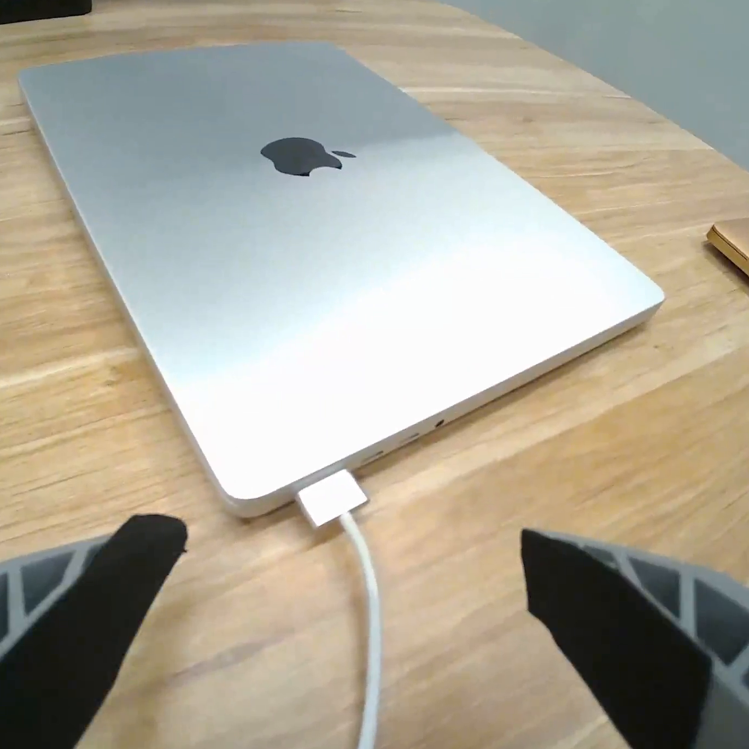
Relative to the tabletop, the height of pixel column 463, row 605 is 0.0 cm.
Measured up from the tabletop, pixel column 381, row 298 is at 1.7 cm.
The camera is 14.6 cm above the tabletop.
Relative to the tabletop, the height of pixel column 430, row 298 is 1.7 cm.
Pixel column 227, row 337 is 1.7 cm above the tabletop.
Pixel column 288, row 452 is 1.7 cm above the tabletop.
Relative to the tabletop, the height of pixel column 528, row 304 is 1.7 cm.
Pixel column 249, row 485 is 1.7 cm above the tabletop.
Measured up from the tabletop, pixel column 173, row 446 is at 0.0 cm.
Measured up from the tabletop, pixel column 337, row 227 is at 1.7 cm.
